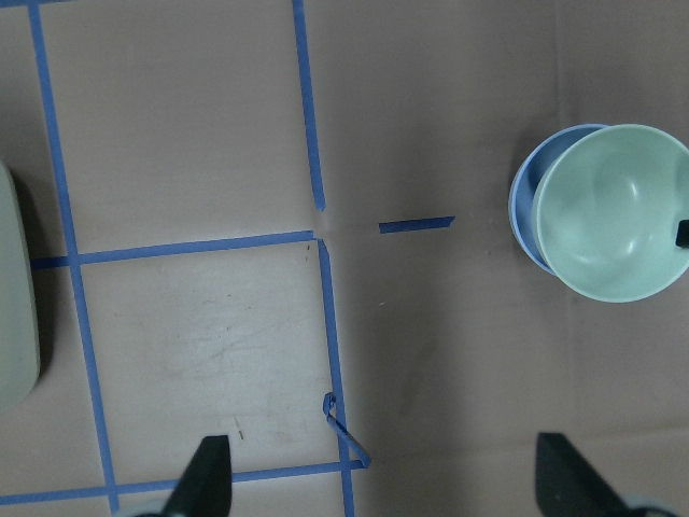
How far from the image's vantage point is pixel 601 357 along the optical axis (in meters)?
0.505

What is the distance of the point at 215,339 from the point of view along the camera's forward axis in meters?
0.492

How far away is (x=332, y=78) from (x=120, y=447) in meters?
0.422

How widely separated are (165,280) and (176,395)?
0.383ft

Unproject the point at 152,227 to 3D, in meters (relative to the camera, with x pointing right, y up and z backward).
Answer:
(-0.189, 0.029, -0.478)

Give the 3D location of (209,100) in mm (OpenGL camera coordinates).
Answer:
(-131, 147, -466)

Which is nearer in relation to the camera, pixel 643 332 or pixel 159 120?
pixel 159 120

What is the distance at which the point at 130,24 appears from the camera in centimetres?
45.6

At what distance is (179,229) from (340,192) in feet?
0.523

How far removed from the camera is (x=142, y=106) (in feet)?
1.524

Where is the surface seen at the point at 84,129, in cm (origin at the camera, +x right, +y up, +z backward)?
(-24.8, 12.0, -46.6)

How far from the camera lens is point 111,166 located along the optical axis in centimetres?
47.0

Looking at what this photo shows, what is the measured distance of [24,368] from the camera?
459 millimetres

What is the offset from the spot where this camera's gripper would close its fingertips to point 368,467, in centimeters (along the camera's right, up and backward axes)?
(0.8, -15.8, -35.2)

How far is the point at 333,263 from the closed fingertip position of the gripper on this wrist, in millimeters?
331

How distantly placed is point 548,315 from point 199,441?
1.227 feet

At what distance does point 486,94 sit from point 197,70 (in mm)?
271

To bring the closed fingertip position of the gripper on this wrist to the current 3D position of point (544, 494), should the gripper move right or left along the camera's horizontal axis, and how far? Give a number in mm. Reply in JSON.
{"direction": "right", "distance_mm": 43}

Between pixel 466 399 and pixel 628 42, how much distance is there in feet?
1.241

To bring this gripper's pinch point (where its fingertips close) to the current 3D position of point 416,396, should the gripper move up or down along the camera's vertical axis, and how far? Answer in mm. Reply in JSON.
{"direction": "down", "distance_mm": 83}

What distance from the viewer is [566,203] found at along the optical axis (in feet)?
1.562

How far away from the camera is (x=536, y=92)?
18.62 inches

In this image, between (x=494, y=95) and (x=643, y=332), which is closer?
(x=494, y=95)

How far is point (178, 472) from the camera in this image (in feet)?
1.666
